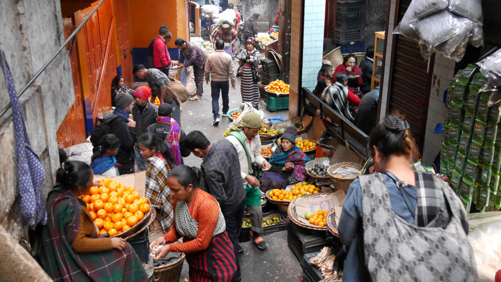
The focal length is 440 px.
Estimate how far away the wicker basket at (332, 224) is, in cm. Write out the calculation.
Endpoints: (333, 207), (332, 234)
Real size ≈ 30.3 cm
Size in pixels = √((333 − 332)² + (234 − 207)²) = 27 px
Distance = focal length × real size ÷ size in pixels = 440 × 30.3 ÷ 27 = 493.8 cm
